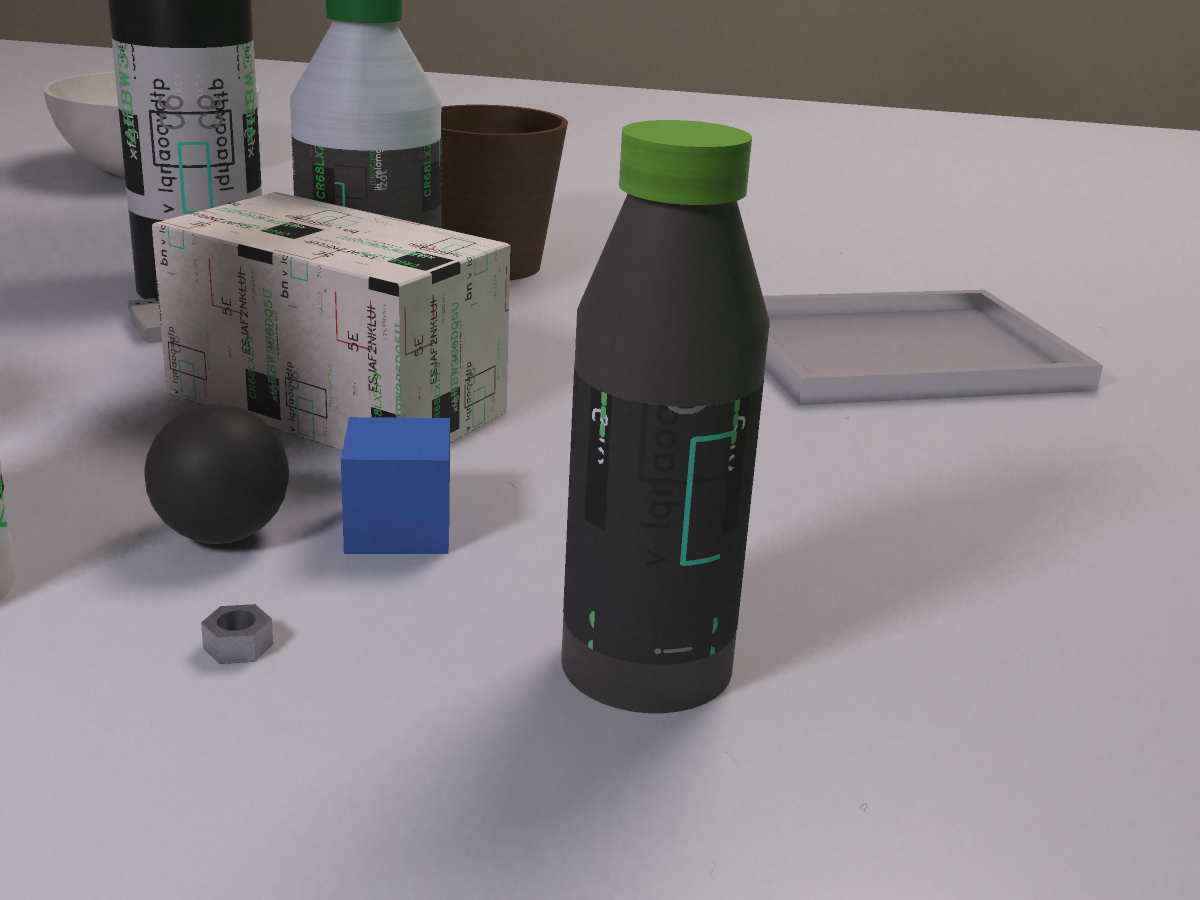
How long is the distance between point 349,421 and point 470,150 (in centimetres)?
24.9

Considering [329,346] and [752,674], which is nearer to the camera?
[752,674]

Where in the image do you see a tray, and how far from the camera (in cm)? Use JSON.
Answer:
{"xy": [915, 348], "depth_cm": 60.8}

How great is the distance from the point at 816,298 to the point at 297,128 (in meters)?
0.251

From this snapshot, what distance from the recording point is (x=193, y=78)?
0.579 metres

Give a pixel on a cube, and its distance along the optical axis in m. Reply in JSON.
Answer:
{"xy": [396, 485], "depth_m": 0.410}

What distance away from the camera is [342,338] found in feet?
1.532

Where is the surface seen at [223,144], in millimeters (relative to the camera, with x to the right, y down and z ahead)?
(-166, -135, 597)

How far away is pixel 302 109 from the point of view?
537 millimetres

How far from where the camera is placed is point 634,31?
9.010 ft

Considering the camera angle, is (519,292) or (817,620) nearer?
(817,620)

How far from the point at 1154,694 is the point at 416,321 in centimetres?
25.7

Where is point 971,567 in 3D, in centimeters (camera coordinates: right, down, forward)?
(11.8, 3.7, 43.1)

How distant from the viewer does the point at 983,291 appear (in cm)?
66.4

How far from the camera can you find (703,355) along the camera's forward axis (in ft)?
1.018

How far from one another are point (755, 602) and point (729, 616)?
0.055 meters

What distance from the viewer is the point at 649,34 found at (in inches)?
108.06

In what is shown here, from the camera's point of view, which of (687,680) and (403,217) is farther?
(403,217)

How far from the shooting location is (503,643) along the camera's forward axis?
1.237 feet
